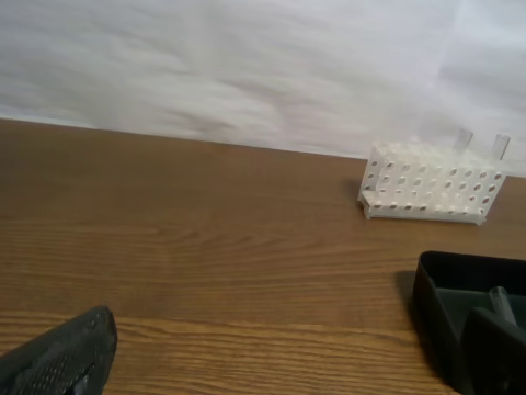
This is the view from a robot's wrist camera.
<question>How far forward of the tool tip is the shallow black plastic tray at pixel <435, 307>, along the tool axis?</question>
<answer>17.1 cm</answer>
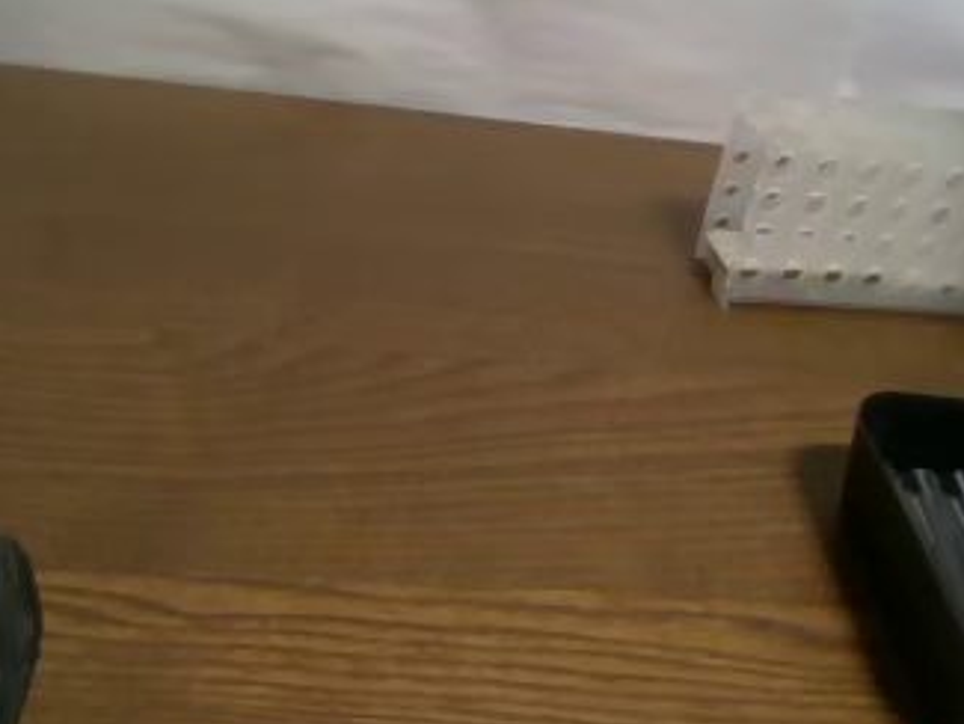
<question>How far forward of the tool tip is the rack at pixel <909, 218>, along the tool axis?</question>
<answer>36.6 cm</answer>
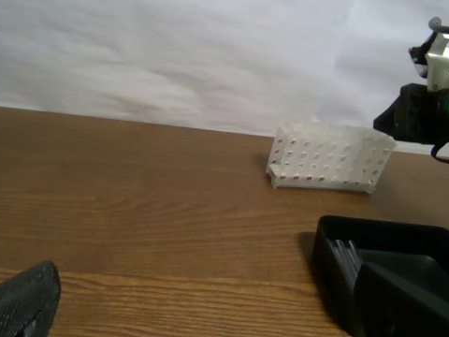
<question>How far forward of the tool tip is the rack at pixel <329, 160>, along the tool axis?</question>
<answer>36.6 cm</answer>
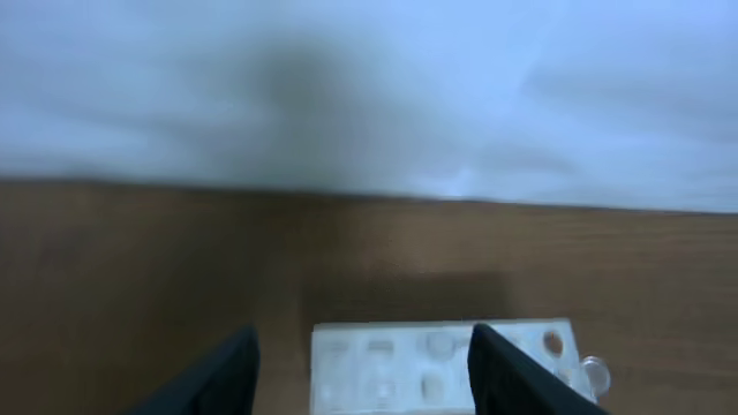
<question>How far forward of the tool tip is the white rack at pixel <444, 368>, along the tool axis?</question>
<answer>9.9 cm</answer>
